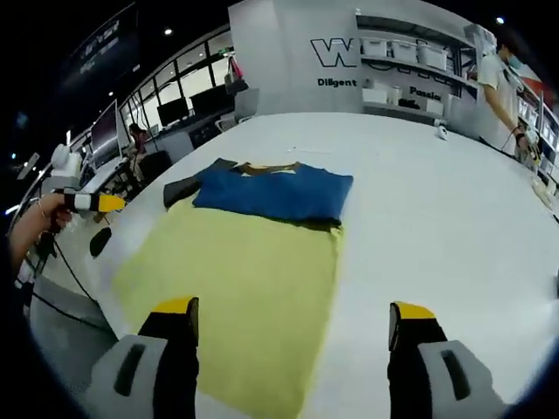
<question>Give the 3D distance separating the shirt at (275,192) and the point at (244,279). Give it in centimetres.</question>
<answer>approximately 16.8 centimetres</answer>
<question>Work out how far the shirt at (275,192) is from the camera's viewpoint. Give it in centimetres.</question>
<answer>approximately 32.3 centimetres</answer>
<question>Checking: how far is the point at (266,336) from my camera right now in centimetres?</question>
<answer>approximately 15.5 centimetres</answer>
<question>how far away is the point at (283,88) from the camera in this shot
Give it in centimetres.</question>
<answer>approximately 210.9 centimetres</answer>
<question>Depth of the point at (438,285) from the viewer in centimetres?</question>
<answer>approximately 15.8 centimetres</answer>
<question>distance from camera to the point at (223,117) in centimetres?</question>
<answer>approximately 205.6 centimetres</answer>
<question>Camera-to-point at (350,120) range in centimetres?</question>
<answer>approximately 71.8 centimetres</answer>
